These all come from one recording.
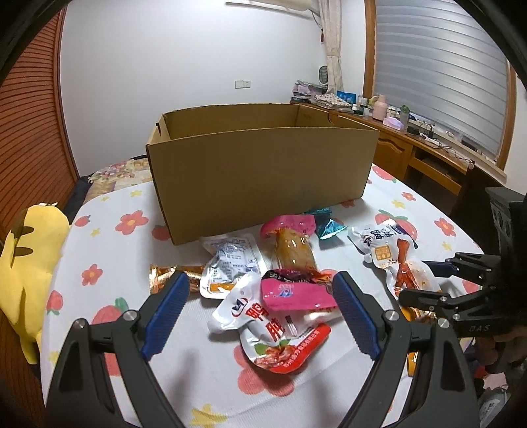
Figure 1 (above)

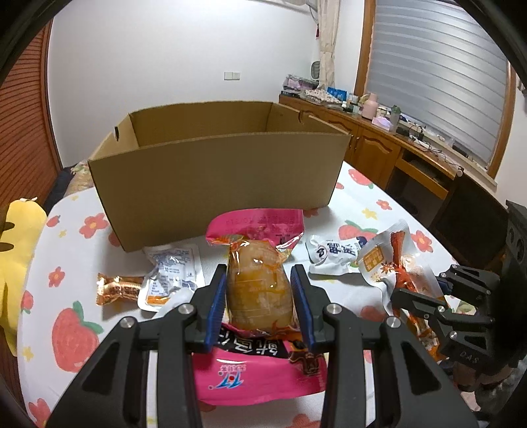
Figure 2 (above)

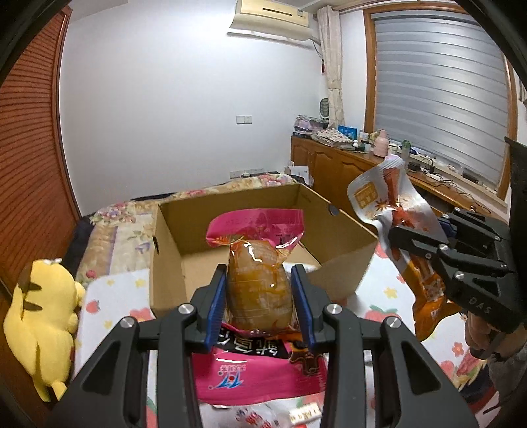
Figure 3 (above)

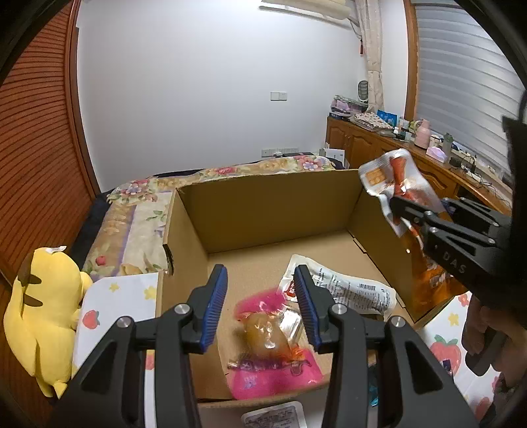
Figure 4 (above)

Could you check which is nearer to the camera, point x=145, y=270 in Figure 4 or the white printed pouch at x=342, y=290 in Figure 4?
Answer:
The white printed pouch at x=342, y=290 in Figure 4
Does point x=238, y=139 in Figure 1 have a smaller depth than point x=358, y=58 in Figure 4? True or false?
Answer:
True
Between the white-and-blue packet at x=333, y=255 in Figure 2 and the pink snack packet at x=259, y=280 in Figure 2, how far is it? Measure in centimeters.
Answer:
14.4 cm
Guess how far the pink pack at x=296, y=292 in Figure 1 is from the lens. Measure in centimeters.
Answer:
15.2 cm
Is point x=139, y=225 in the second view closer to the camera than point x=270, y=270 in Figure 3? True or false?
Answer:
False
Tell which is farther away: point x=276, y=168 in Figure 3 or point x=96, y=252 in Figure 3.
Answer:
Point x=276, y=168 in Figure 3
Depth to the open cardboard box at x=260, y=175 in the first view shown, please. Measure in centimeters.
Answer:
21.2 cm
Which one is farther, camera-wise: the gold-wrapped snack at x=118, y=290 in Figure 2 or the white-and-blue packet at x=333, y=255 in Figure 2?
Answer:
The white-and-blue packet
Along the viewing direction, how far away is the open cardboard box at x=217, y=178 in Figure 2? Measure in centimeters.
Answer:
19.7 cm
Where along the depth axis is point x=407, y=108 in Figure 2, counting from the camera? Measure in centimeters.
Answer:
121.1 cm
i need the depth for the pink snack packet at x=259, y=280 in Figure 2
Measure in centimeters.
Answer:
9.7 cm
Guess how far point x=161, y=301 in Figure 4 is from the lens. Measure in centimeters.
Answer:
11.8 cm
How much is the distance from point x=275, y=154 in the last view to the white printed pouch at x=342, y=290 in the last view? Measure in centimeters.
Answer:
200.2 cm
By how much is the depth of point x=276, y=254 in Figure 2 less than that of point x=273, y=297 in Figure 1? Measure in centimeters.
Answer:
3.3 cm
